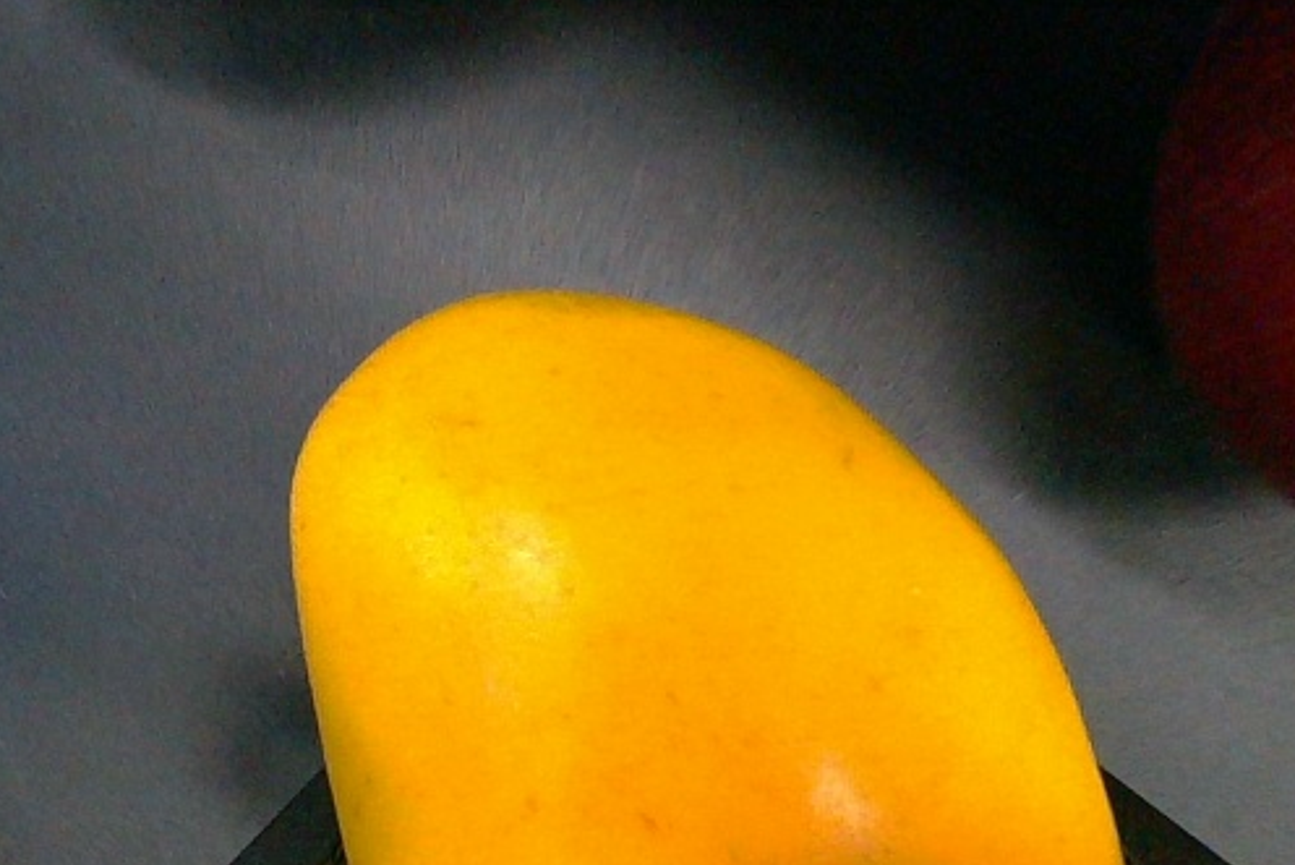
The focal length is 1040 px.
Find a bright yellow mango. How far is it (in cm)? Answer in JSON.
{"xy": [708, 735], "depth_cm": 6.7}
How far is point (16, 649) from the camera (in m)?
0.138
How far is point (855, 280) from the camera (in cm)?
13.2
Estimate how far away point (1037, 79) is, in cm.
13.1
